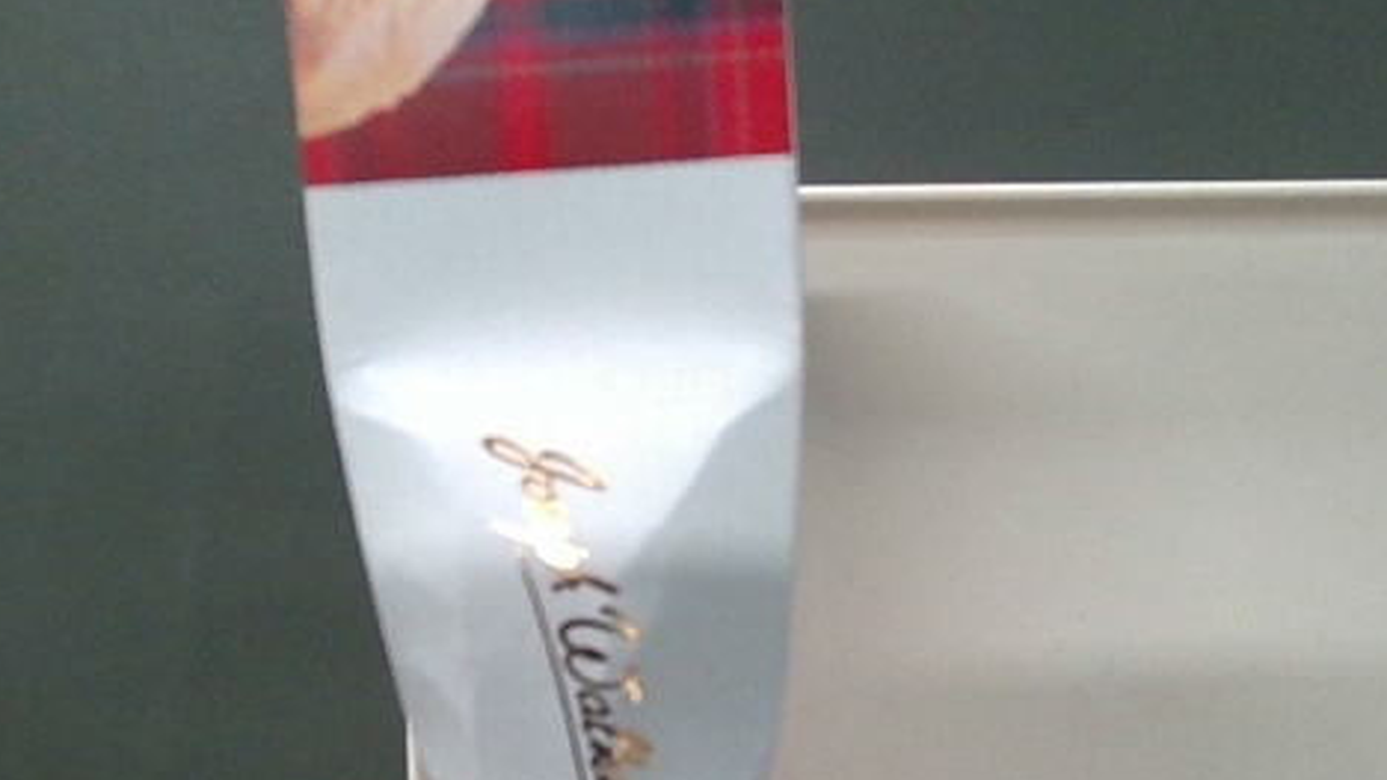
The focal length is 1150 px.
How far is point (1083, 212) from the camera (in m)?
0.24
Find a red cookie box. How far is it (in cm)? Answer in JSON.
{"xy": [573, 517], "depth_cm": 9.4}
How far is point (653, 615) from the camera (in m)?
0.09
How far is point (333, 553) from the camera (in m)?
0.24
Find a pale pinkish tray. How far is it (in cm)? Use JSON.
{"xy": [1246, 636], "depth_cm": 23.6}
